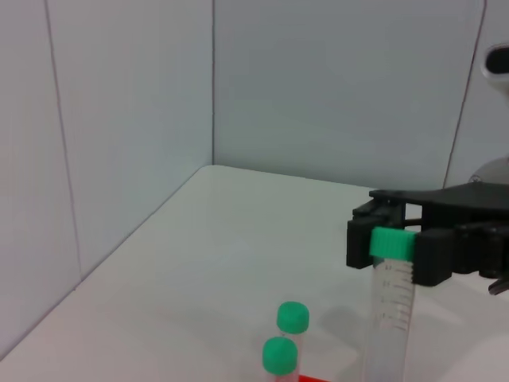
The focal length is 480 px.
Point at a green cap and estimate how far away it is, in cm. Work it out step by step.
Pixel: (280, 349)
Opposite edges: (262, 356), (297, 356)
Size in the image = 297 - 262 = 35 px
Physical size: about 2.0 cm
Depth = focal length * physical size / size in the image = 480 * 2.0 / 35 = 27.4 cm
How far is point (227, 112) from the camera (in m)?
0.78
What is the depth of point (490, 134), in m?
0.69
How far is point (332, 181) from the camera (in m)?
0.79
